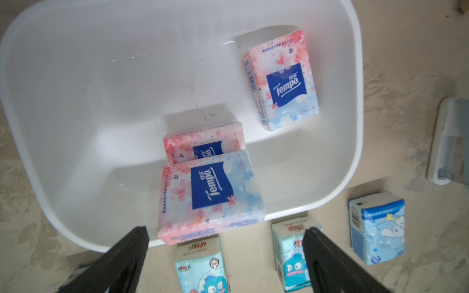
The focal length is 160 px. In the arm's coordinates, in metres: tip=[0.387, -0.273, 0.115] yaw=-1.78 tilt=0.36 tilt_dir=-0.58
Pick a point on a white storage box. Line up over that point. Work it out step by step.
White storage box: pixel (118, 73)
Where the gripper would land: (223, 218)
Error right in the image ≈ -0.091 m
Error up in the image ≈ 0.102 m
Image right, in the arm's axes = (cos(yaw), sin(yaw)) = (cos(-1.78), sin(-1.78)) = (-0.208, -0.978)
Image up, in the arm's axes = (-sin(yaw), cos(yaw)) = (0.978, -0.208)
Move = error right × image right + error up × image up = -0.091 × (-0.208, -0.978) + 0.102 × (0.978, -0.208) = (0.119, 0.068) m
New position = tip + move = (0.387, -0.273) + (0.119, 0.068) = (0.506, -0.205) m
Distance to move = √(0.119² + 0.068²) = 0.137 m
Lined up before moving (within 0.02 m)? 0.137 ≥ 0.02, so no
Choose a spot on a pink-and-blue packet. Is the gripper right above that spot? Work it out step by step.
Pink-and-blue packet: pixel (210, 199)
Where the gripper would land: (223, 218)
Error right in the image ≈ -0.008 m
Error up in the image ≈ 0.010 m
Image right, in the arm's axes = (cos(yaw), sin(yaw)) = (cos(-1.78), sin(-1.78)) = (-0.208, -0.978)
Image up, in the arm's axes = (-sin(yaw), cos(yaw)) = (0.978, -0.208)
Move = error right × image right + error up × image up = -0.008 × (-0.208, -0.978) + 0.010 × (0.978, -0.208) = (0.011, 0.006) m
New position = tip + move = (0.387, -0.273) + (0.011, 0.006) = (0.398, -0.267) m
Distance to move = √(0.011² + 0.006²) = 0.013 m
Lined up (within 0.02 m)? 0.013 < 0.02, so yes
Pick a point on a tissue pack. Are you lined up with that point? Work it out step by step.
Tissue pack: pixel (375, 211)
Where the gripper would land: (223, 218)
Error right in the image ≈ 0.185 m
Error up in the image ≈ -0.039 m (measured parallel to the ground, though from here the point appears above the landing spot)
Image right, in the arm's axes = (cos(yaw), sin(yaw)) = (cos(-1.78), sin(-1.78)) = (-0.208, -0.978)
Image up, in the arm's axes = (-sin(yaw), cos(yaw)) = (0.978, -0.208)
Move = error right × image right + error up × image up = 0.185 × (-0.208, -0.978) + (-0.039) × (0.978, -0.208) = (-0.077, -0.173) m
New position = tip + move = (0.387, -0.273) + (-0.077, -0.173) = (0.310, -0.446) m
Distance to move = √((-0.077)² + (-0.173)²) = 0.189 m
Lined up (within 0.02 m)? 0.189 ≥ 0.02, so no
